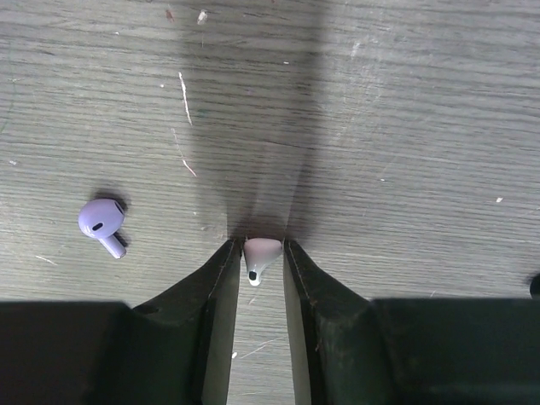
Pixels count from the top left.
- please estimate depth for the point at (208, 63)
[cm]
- That's 10.0 cm.
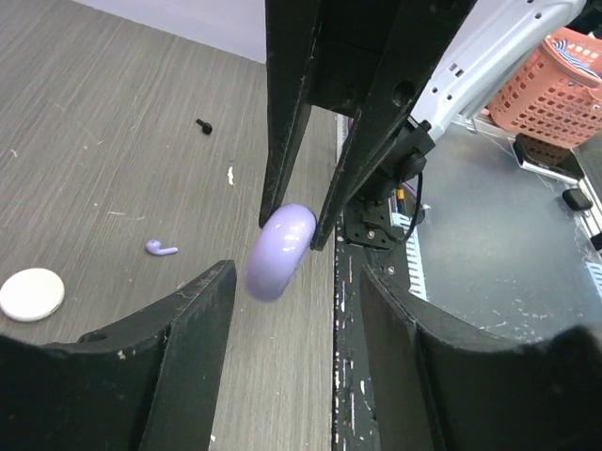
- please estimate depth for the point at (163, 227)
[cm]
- That's 42.5 cm.
